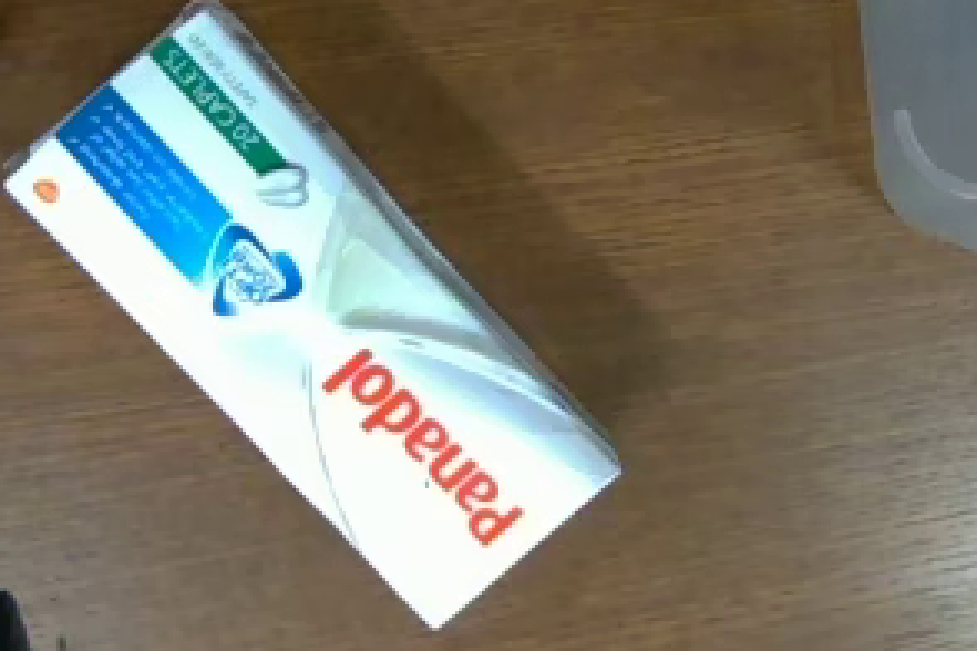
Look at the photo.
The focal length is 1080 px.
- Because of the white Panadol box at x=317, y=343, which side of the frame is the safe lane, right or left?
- Right.
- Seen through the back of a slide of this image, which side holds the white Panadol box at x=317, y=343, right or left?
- Right.
